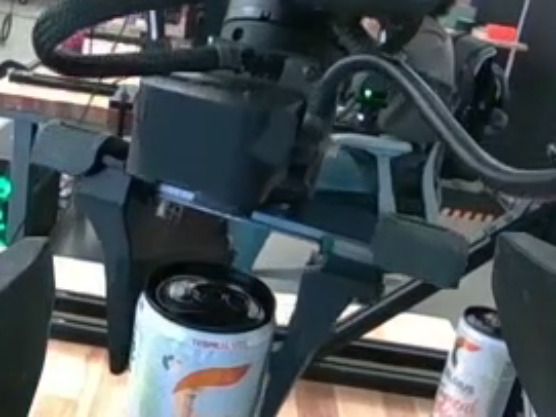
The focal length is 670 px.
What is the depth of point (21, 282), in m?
0.091
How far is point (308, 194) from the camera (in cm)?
26.4
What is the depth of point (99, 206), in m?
0.279
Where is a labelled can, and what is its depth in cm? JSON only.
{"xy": [202, 335], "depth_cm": 25.1}
